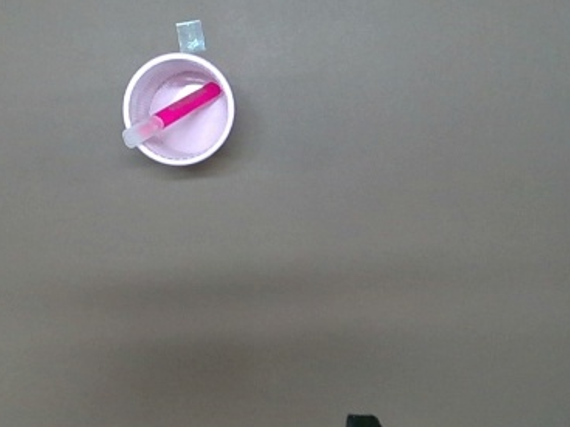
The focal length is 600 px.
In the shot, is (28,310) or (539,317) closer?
(28,310)

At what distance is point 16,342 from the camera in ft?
1.924

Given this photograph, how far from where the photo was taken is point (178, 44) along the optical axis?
0.553 m

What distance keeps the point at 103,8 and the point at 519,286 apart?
48.2cm

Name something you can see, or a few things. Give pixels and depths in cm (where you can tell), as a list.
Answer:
- marker [188,105]: 51.3 cm
- cup [200,146]

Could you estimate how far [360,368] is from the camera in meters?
0.618

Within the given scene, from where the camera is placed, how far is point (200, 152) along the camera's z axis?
21.50 inches

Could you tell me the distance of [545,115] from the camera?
0.591 metres

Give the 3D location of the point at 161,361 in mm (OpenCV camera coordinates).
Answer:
(-125, 150, 601)

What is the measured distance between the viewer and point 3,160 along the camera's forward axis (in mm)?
556

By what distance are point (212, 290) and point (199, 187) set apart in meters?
0.103

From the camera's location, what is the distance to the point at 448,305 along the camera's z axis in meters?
0.614

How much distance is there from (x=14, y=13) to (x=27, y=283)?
0.868 feet

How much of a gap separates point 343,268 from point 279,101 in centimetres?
17.4

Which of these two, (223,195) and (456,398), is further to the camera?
(456,398)

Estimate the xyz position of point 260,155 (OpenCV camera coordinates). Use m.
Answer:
(-0.024, -0.056, 0.576)

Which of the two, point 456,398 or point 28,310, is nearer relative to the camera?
point 28,310

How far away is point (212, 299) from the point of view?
59.5 cm
